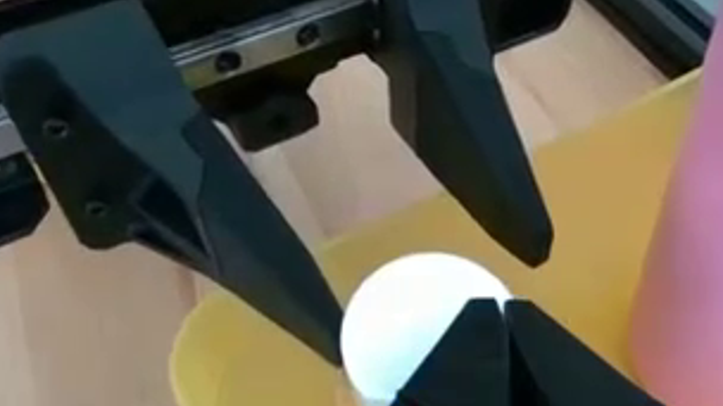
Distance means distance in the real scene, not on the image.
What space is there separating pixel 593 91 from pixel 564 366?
0.731 ft

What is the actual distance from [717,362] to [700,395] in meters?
0.019

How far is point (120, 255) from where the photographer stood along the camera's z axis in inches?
10.18

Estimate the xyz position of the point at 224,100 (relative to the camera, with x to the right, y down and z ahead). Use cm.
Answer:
(-3.0, -2.3, 17.7)

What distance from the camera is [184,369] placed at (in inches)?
6.08

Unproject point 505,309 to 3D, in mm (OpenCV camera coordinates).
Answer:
(19, 14, 100)

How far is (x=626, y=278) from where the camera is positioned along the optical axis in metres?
0.222

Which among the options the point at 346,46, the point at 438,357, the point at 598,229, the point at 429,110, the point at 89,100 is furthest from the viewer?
the point at 598,229

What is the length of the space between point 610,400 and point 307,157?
0.212m

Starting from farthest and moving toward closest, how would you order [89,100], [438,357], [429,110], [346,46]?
[346,46] → [429,110] → [89,100] → [438,357]

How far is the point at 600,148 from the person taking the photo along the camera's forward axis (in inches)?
7.44

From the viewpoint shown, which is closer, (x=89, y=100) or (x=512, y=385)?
(x=512, y=385)

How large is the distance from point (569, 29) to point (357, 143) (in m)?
0.105

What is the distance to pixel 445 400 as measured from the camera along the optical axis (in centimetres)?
7.3

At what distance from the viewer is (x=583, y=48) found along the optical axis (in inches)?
11.88

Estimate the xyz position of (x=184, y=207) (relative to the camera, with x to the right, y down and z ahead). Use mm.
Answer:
(-29, 1, 133)

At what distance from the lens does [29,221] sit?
18.2 cm

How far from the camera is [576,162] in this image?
192 millimetres

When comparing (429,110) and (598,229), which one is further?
(598,229)

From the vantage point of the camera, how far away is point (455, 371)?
0.262 feet

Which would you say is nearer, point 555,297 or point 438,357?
point 438,357
